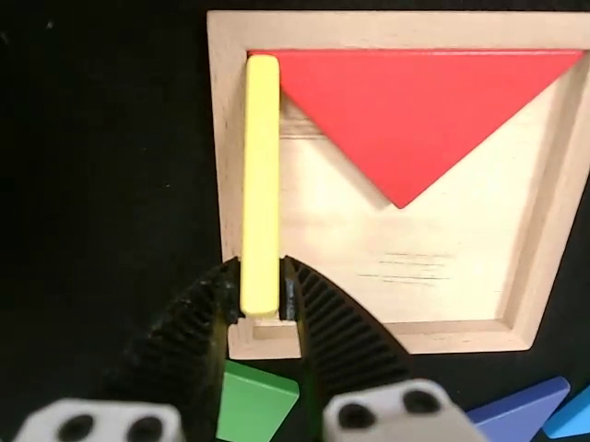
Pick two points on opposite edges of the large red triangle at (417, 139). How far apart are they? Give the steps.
True size ~ 4.5 cm
Edges: (417, 51), (417, 196)
Size in the image = 196 - 51 = 145 px
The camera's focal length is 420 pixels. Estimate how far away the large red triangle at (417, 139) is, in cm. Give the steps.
Distance from the camera = focal length * true size / size in the image = 420 * 4.5 / 145 = 13.0 cm
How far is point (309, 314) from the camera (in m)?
0.106
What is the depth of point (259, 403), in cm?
17.4
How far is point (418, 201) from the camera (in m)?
0.147
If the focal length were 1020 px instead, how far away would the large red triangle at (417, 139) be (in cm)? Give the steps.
Distance from the camera = focal length * true size / size in the image = 1020 * 4.5 / 145 = 31.7 cm
